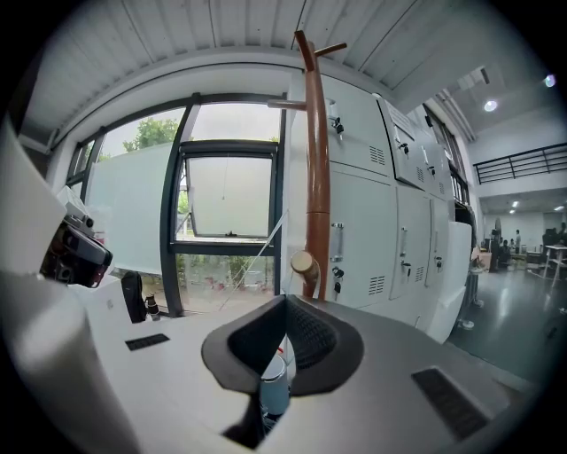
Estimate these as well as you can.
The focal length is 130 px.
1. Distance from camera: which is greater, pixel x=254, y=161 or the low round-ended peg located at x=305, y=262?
I'd go with pixel x=254, y=161.
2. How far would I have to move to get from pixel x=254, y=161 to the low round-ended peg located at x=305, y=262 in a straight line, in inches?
They're about 47.9 in apart.
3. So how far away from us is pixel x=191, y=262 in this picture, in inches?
Looks like 40.7 in.
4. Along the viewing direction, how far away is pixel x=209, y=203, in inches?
46.1 in from the camera.
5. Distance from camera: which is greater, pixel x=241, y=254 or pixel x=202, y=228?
Pixel x=202, y=228, I'd say.
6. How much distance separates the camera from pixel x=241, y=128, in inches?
Estimated at 43.4 in.
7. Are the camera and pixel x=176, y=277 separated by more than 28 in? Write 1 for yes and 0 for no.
1
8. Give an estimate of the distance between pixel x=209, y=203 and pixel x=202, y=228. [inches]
approx 10.9 in
